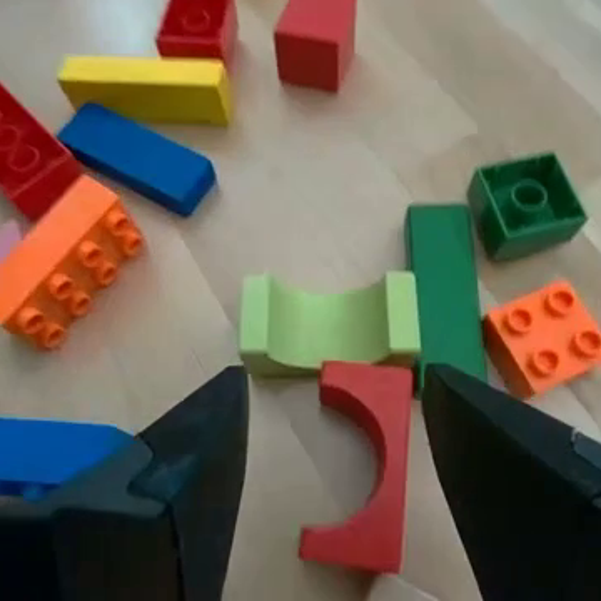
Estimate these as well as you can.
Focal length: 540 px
- If a visual-servo error is the yellow block at (166, 90)'s pixel position minus the red block at (32, 167)'s, does the x part of that error point right or left?
- Right
- Taking horizontal pixel position as a number rising toward the right, does the red block at (32, 167) score higher than the yellow block at (166, 90)?
- No
- Reading the picture as a north-up map, is the red block at (32, 167) further north than the orange block at (62, 264)?
- Yes
- A horizontal line sweeps up the photo from the bottom edge. Which of the red block at (32, 167) or the orange block at (62, 264) does it touch first?
- The orange block
